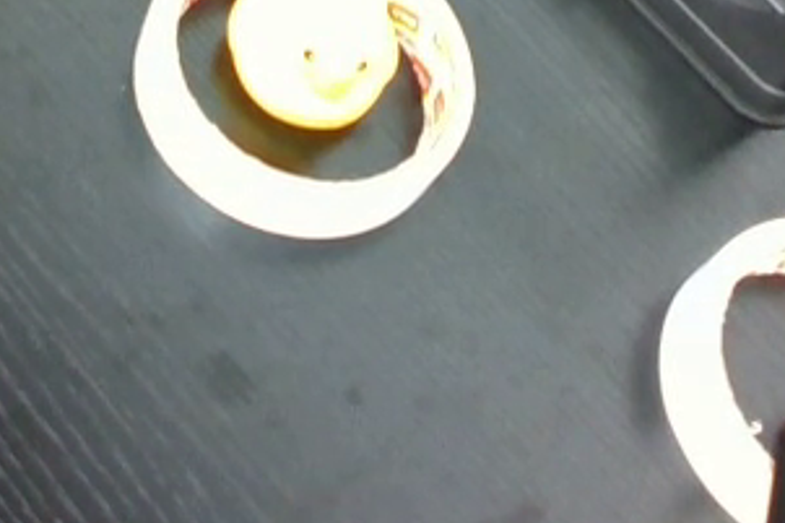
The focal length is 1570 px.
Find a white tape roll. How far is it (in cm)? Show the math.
Position in the image: (271, 201)
Endpoints: (152, 2), (452, 153)
Apparent size = sqrt((452 - 152)**2 + (153 - 2)**2) = 336 px
Real size ~ 9.3 cm
Depth = focal length * real size / apparent size = 1570 * 9.3 / 336 = 43.5 cm
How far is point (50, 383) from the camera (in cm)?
39.0
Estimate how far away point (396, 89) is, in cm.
46.1
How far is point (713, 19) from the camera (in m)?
0.491
